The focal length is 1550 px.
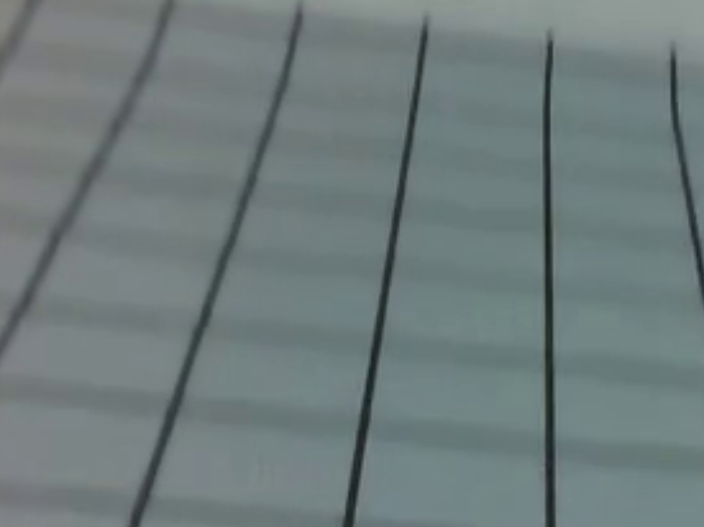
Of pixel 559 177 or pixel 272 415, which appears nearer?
pixel 272 415

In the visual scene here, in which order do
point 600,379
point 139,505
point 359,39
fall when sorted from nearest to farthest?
point 139,505 → point 600,379 → point 359,39

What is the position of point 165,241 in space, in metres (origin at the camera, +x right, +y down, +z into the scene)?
(-0.056, -0.006, 0.479)

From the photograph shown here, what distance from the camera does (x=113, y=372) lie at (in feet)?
1.386

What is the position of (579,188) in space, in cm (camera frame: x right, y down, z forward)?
(7.9, -2.6, 53.5)

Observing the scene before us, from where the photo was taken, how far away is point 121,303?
44.9 cm

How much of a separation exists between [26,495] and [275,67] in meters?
0.249

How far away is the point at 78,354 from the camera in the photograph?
428mm

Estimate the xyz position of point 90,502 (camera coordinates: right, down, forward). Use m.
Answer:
(-0.062, 0.058, 0.377)

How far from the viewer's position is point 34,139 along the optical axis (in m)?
0.523

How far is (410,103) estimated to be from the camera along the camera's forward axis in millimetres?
574

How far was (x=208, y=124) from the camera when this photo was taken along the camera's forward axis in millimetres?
545

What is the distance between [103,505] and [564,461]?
0.392ft

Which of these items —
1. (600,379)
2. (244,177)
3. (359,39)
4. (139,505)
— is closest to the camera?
(139,505)

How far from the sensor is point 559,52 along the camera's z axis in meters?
0.625

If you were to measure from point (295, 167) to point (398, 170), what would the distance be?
0.035m

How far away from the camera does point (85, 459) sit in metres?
0.391

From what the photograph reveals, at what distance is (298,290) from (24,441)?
0.337ft

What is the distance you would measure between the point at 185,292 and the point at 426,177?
0.362 feet

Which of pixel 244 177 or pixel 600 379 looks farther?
pixel 244 177

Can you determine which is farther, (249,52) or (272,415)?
(249,52)

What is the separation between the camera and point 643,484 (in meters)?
0.402
